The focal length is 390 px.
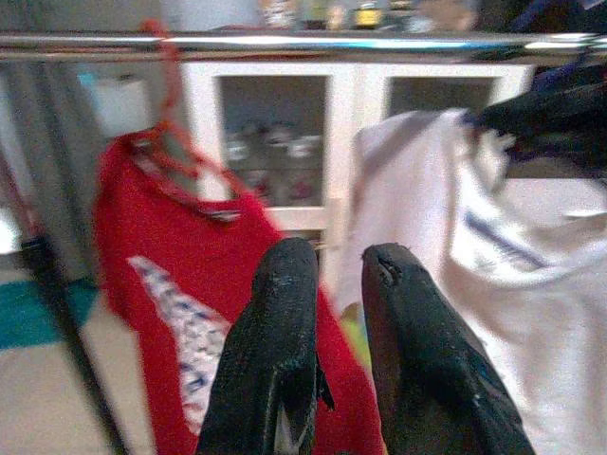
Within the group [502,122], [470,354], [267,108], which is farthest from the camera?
[267,108]

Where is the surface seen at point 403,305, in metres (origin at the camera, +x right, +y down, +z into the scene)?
(0.018, 0.014, 0.071)

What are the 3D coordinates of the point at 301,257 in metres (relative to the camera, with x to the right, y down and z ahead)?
(-0.001, 0.006, 0.085)

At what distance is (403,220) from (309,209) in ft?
1.822

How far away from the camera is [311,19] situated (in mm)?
934

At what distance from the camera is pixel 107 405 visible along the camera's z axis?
47.6cm

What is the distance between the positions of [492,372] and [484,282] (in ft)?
0.898

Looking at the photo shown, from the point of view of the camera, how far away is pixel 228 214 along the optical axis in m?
0.312

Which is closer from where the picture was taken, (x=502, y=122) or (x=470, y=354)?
(x=470, y=354)

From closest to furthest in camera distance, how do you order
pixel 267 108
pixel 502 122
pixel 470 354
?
pixel 470 354, pixel 502 122, pixel 267 108

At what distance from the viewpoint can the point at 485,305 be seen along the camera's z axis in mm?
314

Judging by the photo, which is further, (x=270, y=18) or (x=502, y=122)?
(x=270, y=18)

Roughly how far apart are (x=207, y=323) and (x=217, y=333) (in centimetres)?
1.5

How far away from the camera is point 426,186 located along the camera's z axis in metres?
0.333

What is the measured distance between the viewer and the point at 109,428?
49.1 centimetres

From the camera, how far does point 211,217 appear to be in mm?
331

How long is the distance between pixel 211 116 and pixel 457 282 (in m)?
0.634

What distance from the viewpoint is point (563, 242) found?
0.274m

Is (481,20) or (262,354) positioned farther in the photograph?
(481,20)

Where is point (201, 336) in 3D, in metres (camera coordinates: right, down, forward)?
(-0.110, 0.111, 0.402)

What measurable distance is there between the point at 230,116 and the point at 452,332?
84.0 centimetres

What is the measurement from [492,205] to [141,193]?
0.324m

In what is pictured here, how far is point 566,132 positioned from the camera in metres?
0.243
